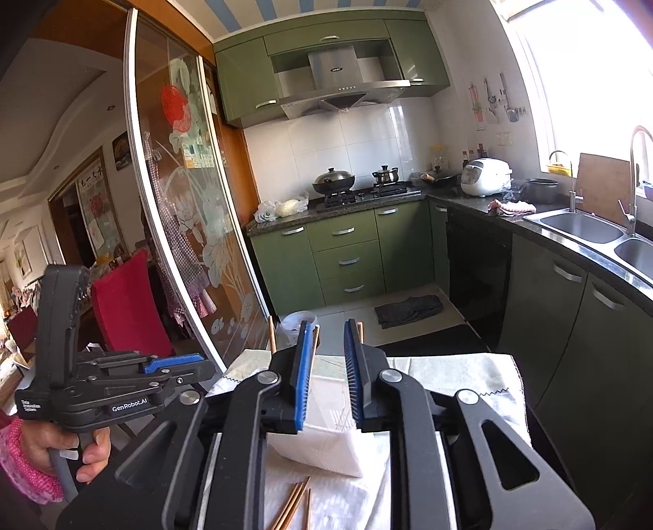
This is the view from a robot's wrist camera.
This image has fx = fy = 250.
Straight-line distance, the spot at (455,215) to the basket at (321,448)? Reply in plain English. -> The 3D distance between the spot at (455,215) and the basket at (321,448) comes to 1.33 m.
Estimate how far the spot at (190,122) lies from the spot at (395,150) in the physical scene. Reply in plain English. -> The vector from the spot at (395,150) to the spot at (190,122) has a length of 1.63 m.
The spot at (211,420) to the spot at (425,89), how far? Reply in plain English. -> A string stretched from the spot at (211,420) to the spot at (425,89) would measure 2.21 m.
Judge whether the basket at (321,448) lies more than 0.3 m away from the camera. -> No.
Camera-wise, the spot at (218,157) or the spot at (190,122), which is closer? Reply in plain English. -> Of the two, the spot at (218,157) and the spot at (190,122), the one nearest the camera is the spot at (190,122).
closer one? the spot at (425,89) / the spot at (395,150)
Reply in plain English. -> Looking at the spot at (425,89) and the spot at (395,150), what sits nearer the lens is the spot at (425,89).
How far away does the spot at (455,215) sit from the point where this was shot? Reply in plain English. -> Measured from the camera, the spot at (455,215) is 1.22 m away.
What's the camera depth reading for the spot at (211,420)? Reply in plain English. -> Measured from the camera, the spot at (211,420) is 0.06 m away.
